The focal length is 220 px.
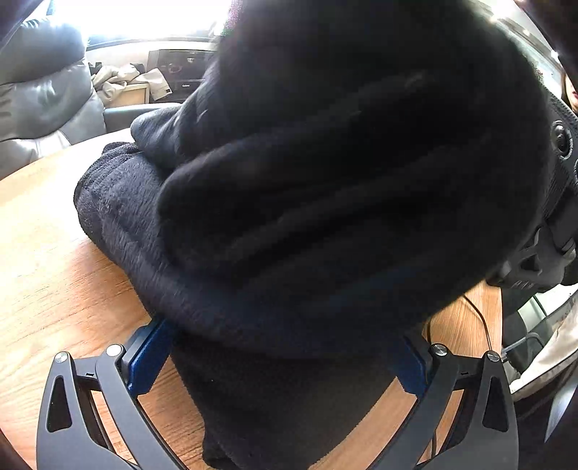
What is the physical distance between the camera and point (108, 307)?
170 mm

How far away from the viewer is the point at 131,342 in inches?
2.83

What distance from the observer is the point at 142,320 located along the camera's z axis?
177mm

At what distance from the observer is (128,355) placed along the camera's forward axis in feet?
0.20

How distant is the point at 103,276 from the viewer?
0.621ft

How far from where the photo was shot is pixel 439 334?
0.23 meters
